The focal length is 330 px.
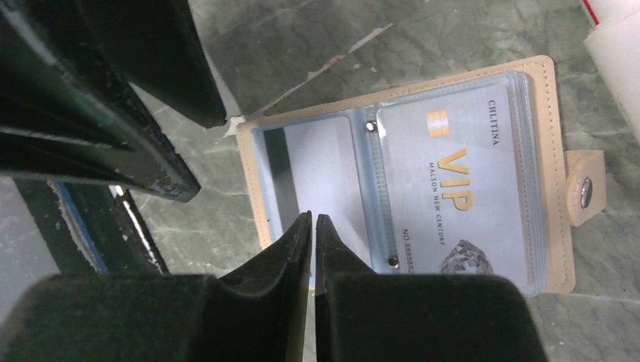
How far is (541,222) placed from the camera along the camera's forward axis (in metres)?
0.14

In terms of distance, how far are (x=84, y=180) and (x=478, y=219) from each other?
15.9 cm

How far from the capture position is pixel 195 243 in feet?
0.76

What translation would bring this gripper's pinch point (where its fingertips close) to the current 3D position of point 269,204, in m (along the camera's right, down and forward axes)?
(-0.027, -0.004, 0.042)

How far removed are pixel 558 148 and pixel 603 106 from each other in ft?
0.07

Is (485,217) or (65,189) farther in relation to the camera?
(65,189)

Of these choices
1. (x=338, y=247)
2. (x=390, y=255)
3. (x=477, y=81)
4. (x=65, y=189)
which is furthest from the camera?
(x=65, y=189)

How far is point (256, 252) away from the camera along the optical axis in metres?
0.21

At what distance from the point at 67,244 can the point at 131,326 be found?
32.8 centimetres

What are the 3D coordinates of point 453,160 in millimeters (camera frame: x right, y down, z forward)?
(55, -8, 141)

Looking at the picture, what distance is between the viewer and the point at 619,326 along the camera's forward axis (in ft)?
0.47

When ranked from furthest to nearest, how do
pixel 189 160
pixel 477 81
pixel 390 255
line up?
1. pixel 189 160
2. pixel 390 255
3. pixel 477 81

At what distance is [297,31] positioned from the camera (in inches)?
6.80

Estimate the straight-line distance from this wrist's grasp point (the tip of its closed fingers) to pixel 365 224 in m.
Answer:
0.03

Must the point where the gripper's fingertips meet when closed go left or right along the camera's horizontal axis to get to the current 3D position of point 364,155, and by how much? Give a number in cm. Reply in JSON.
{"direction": "right", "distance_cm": 2.5}

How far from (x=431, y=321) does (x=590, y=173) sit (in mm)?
127

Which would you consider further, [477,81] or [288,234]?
[477,81]

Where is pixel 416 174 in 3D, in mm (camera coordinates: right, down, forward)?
(41, -2, 149)

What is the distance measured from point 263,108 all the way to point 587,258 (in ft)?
0.58

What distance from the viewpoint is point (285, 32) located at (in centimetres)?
17.5

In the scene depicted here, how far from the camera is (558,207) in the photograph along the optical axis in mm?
139

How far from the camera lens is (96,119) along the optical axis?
103 mm

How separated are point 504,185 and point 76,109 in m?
0.16

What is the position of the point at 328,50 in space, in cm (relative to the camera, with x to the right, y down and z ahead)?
(0.1, -6.6, 16.9)

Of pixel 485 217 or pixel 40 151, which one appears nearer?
pixel 40 151

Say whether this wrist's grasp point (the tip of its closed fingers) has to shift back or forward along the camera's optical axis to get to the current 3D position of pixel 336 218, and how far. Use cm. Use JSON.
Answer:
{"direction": "forward", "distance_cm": 2.5}

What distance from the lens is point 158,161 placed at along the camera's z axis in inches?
4.71
